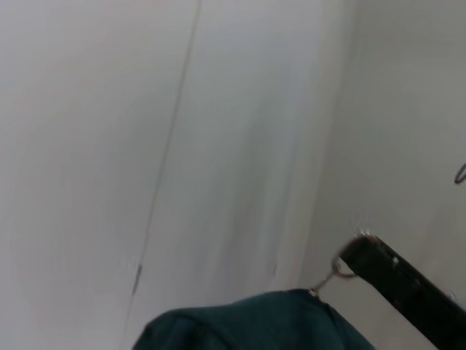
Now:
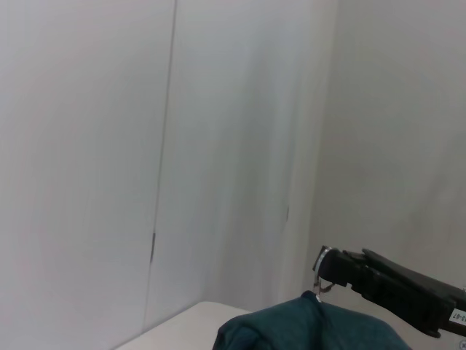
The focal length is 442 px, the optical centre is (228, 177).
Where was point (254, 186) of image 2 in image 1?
[243, 235]
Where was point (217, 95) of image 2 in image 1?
[214, 144]
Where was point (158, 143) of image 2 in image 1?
[155, 180]
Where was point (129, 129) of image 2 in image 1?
[130, 164]
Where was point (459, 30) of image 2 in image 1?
[449, 111]
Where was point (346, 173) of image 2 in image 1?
[337, 237]
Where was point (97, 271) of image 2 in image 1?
[83, 291]
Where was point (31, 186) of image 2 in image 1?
[36, 201]
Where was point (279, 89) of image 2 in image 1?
[275, 147]
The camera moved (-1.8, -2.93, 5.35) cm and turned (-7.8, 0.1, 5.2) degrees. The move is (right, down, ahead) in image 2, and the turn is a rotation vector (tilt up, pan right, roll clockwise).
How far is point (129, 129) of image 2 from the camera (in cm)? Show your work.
In image 1: (130, 164)
Lens distortion: small
Corrected for the turn = (130, 164) rotated by (7.8, -0.1, -5.2) degrees = (124, 112)
Shift in y = 112 - 129 = -17 px
Pixels from centre = 112 - 177 = -65 px
Depth = (focal length × move down - pixels from centre × move ahead) / shift = (442 × (-2.93) - (-65) × 5.35) / (-17) = (-1295.06 - (-347.75)) / (-17) = -947.31 / (-17) = 55.7 cm
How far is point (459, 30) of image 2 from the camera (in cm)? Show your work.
In image 1: (449, 111)
Lens distortion: small
Corrected for the turn = (449, 111) rotated by (7.8, -0.1, -5.2) degrees = (446, 27)
Shift in x = 446 - 459 = -13 px
Pixels from centre = 446 - 228 = 218 px
Depth = (focal length × move right - pixels from centre × move ahead) / shift = (442 × (-1.8) - 218 × 5.35) / (-13) = (-795.6 - 1166.3) / (-13) = -1961.9 / (-13) = 150.9 cm
